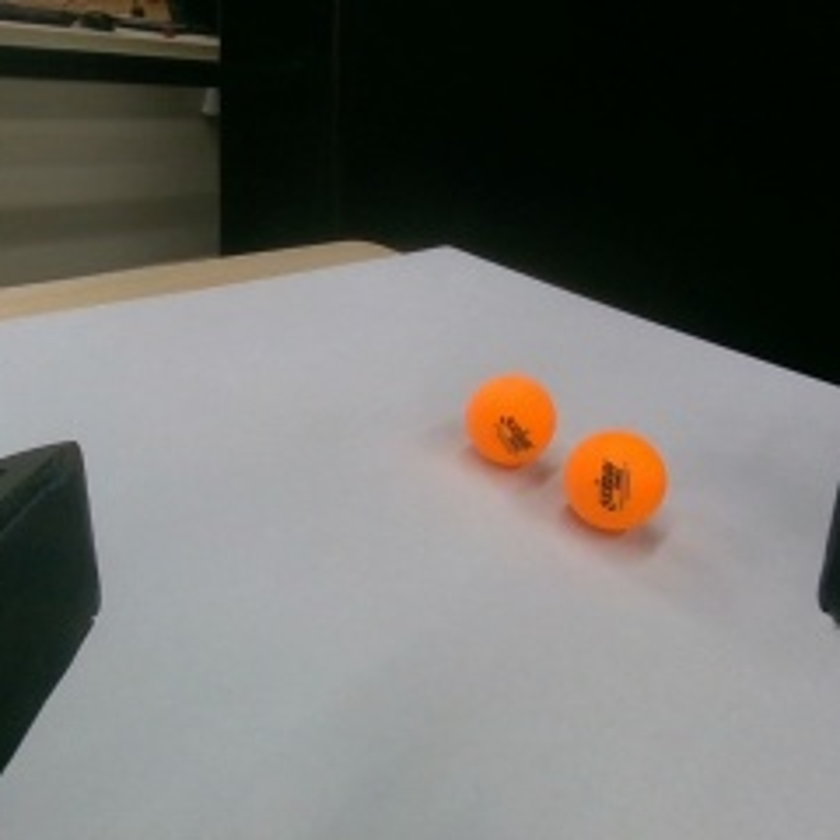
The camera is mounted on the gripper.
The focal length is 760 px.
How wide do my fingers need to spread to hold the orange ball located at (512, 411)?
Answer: 38 mm
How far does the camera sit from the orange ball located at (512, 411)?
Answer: 324 mm
